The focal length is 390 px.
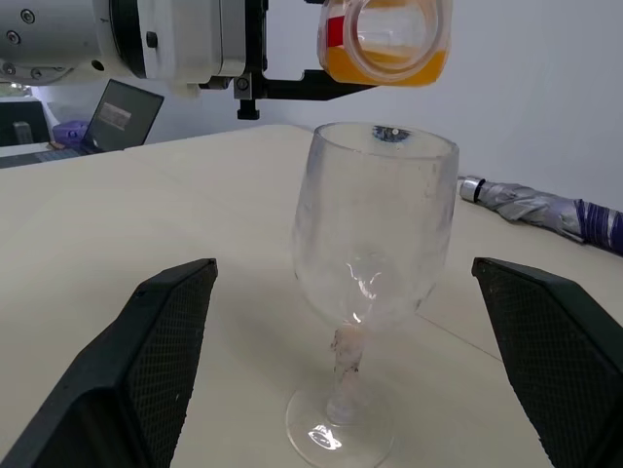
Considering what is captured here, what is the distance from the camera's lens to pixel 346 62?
0.484ft

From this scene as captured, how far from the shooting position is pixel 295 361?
27.5 centimetres

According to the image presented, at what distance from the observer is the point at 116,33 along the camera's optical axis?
0.173m

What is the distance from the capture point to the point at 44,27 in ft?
0.552

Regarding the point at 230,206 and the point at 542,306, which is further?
the point at 230,206

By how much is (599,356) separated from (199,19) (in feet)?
0.472

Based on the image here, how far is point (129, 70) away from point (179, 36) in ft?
0.239

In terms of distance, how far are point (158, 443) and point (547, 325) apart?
2.95 inches

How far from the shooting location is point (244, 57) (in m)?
0.144

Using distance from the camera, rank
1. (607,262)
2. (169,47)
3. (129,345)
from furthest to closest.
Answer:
(607,262) → (169,47) → (129,345)

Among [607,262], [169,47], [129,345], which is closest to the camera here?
[129,345]

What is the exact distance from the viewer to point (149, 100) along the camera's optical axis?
3.091ft

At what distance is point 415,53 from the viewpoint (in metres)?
0.138

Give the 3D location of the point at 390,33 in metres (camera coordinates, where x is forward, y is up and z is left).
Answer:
(0.136, 0.072, -0.031)

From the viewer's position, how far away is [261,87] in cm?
19.1

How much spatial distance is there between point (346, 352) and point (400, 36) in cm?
14.8

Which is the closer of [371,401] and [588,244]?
[371,401]

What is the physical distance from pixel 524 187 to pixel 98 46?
506 millimetres

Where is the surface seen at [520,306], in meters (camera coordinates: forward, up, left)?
(0.082, -0.016, -0.047)

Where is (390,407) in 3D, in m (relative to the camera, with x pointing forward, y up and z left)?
(0.247, -0.112, -0.056)

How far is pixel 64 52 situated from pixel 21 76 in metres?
0.028

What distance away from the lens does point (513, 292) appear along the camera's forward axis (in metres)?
0.085

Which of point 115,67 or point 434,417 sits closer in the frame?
point 115,67
